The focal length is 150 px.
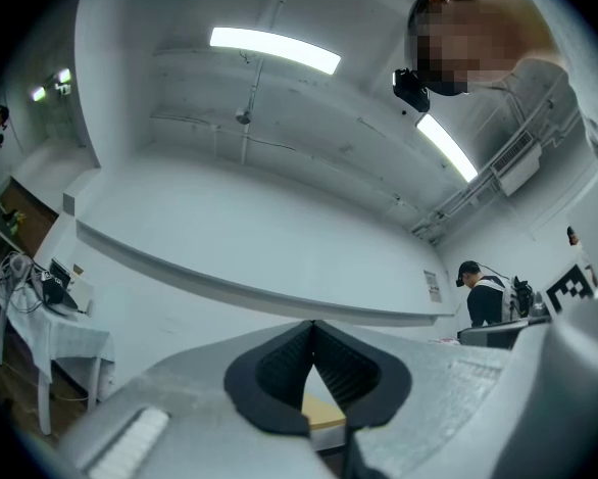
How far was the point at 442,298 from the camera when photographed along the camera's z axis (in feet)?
6.15

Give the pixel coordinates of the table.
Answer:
(322, 413)

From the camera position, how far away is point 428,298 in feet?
5.76

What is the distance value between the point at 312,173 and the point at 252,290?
65.23 inches

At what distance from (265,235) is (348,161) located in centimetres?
155.2

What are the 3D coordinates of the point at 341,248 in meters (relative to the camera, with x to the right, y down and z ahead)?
(0.481, 0.105, 1.706)

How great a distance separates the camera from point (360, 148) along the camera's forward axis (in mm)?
1807

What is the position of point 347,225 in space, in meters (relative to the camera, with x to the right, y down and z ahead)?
(0.640, -0.190, 1.971)

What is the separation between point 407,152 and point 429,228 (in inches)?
60.44

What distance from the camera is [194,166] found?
165.7 cm

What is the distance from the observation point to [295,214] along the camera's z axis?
1.75m

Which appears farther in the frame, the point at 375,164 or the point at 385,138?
the point at 375,164

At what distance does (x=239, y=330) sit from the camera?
1.09 metres

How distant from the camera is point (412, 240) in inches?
95.38

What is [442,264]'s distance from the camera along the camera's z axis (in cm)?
241.8

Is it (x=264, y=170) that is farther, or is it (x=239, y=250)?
(x=264, y=170)

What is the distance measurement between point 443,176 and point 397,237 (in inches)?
49.59

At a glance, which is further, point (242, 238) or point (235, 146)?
point (235, 146)
